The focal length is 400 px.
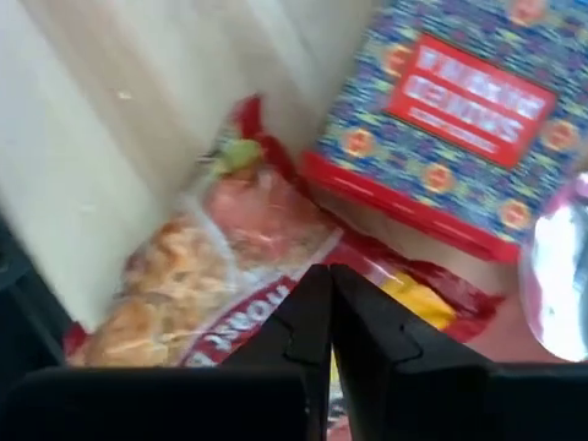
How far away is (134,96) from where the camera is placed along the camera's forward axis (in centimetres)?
15.7

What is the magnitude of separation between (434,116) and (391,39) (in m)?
0.022

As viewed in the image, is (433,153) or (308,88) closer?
(433,153)

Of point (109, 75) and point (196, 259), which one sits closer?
point (196, 259)

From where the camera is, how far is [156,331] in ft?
0.440

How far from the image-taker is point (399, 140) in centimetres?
10.3

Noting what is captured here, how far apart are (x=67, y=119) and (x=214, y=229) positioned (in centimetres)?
9.1

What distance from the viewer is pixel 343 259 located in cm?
12.1

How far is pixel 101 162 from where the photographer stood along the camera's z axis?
0.166 m

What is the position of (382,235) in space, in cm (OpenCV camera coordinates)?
(3.3, 0.6, 15.1)

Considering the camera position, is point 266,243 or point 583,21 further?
point 266,243

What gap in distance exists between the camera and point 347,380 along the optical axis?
8.6cm

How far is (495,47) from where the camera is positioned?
0.094 meters

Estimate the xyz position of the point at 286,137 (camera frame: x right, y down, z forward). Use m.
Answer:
(-0.003, -0.031, 0.152)

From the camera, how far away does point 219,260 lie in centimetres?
12.5

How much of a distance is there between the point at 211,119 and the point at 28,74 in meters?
0.079

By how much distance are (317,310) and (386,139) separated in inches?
1.98

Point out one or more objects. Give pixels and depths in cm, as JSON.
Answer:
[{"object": "ramen packet", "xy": [221, 276], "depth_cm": 12.6}, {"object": "patterned box", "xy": [484, 112], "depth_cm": 9.8}]
